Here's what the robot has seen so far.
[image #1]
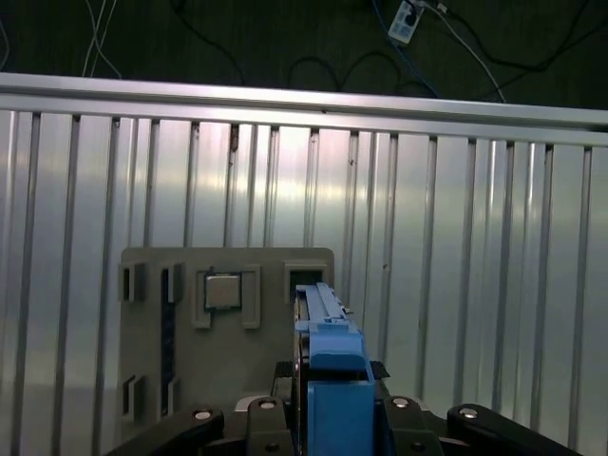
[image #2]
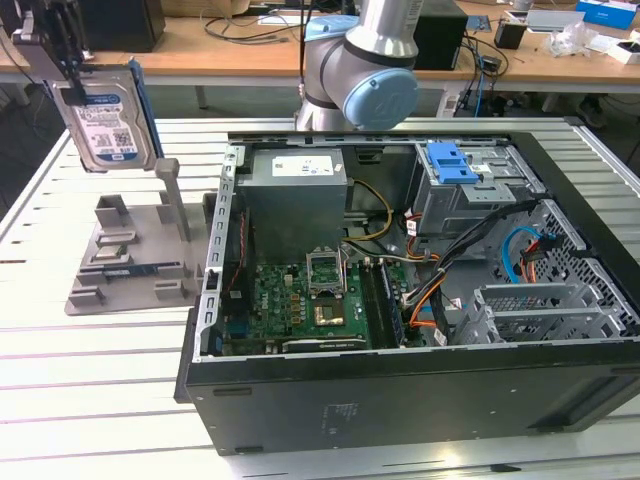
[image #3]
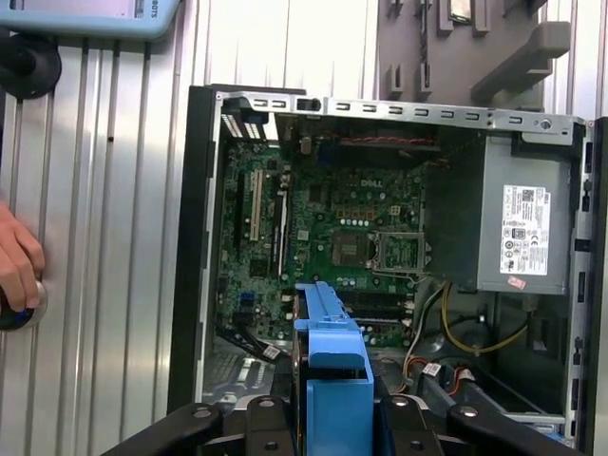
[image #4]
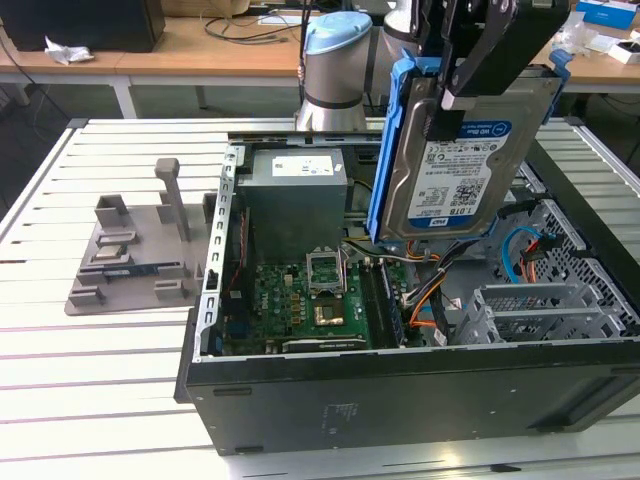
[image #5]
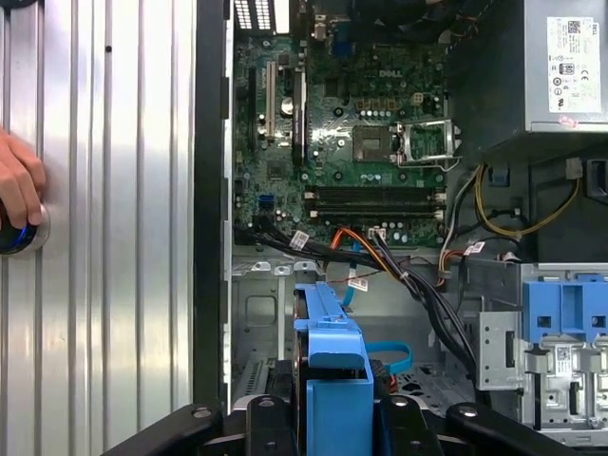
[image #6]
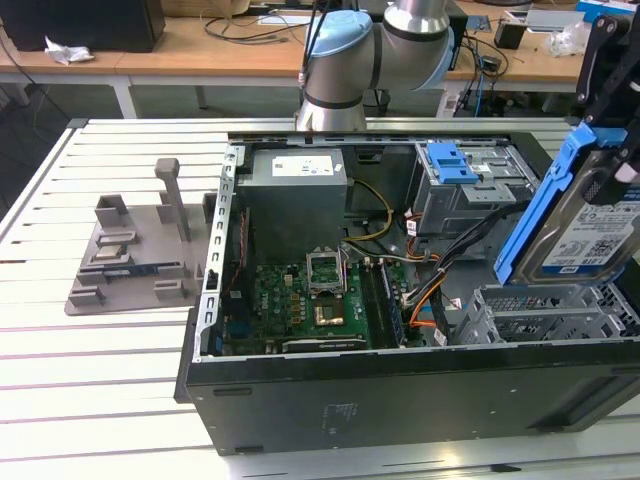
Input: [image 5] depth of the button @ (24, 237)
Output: 0.417 m
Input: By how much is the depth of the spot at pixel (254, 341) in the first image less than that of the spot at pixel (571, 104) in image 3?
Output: 0.128 m
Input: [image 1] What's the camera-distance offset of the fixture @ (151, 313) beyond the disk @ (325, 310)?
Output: 0.185 m
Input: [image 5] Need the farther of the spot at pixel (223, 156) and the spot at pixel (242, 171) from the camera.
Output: the spot at pixel (242, 171)
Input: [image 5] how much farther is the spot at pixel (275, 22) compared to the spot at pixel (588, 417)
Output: 0.117 m
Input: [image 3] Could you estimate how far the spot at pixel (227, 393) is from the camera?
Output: 0.335 m
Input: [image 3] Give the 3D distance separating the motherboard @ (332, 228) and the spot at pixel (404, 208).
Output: 0.093 m
